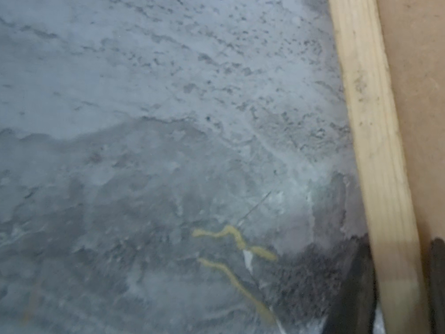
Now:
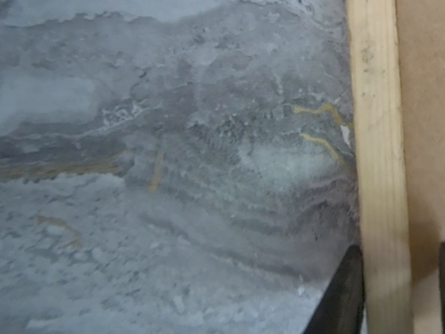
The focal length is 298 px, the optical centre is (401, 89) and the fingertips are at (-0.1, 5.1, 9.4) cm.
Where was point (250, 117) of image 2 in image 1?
[143, 241]
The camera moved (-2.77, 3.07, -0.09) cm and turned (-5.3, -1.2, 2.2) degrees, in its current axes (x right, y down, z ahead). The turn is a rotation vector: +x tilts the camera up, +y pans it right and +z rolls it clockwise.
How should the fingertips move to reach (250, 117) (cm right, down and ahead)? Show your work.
Same point in image 1: (143, 241)
Lens distortion: small
Corrected for the turn = (143, 241) rotated by (5.3, 1.2, -2.2) degrees = (169, 214)
Disparity in y = 214 − 117 = 97 px
Pixels from centre = 214 − 89 = 125 px
Depth = (focal length × move down − pixels from centre × move ahead) ÷ disparity = (298 × 3.07 − 125 × (-0.09)) ÷ 97 = (914.86 − (-11.25)) ÷ 97 = 926.11 ÷ 97 = 9.5 cm
Right of the camera = (x − centre x) × depth ÷ focal length = (250 − 401) × 9.5 ÷ 298 = -4.8 cm
Down from the camera = (y − centre y) × depth ÷ focal length = (117 − 89) × 9.5 ÷ 298 = 0.9 cm
From the fingertips = (right, down, depth) − fingertips = (-4.8, 0.9, 9.5) − (-0.1, 5.1, 9.4) = (-4.7, -4.2, 0.1) cm
Would the fingertips close on that exact spot? no
